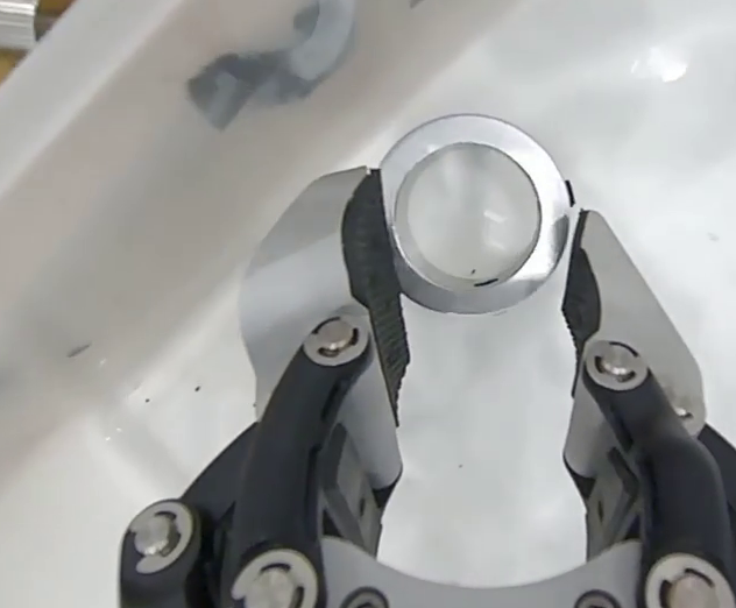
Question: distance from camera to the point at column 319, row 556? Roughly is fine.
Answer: 7 centimeters

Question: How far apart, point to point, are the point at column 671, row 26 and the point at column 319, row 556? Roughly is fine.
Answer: 14 centimeters

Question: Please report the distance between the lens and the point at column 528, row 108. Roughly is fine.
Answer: 13 centimeters

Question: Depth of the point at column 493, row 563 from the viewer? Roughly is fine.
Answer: 16 centimeters

